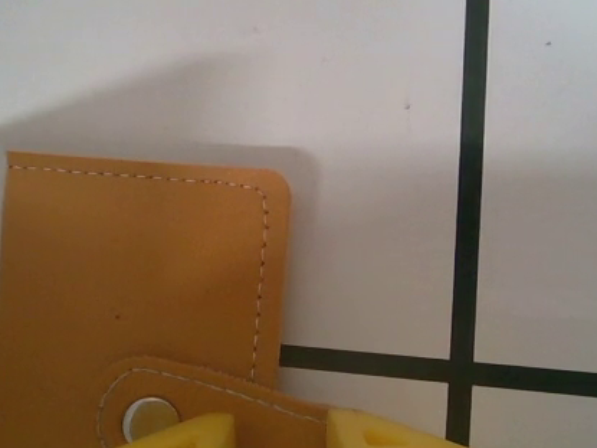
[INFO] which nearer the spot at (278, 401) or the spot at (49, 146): The spot at (278, 401).
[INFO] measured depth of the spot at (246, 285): 3.7 inches.
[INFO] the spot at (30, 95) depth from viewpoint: 4.5 inches.
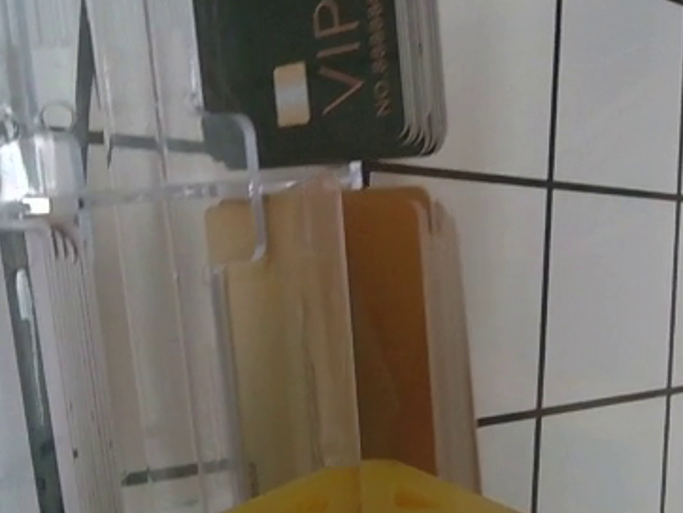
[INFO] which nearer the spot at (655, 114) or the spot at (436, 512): The spot at (436, 512).
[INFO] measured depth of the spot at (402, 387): 5.0 inches.
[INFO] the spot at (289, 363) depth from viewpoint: 5.7 inches.
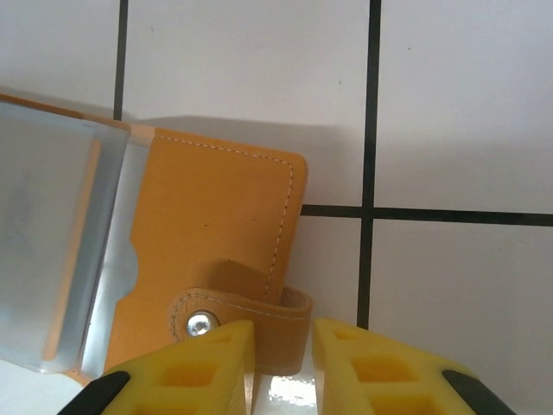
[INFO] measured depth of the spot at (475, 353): 4.3 inches.
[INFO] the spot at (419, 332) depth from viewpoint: 4.5 inches.
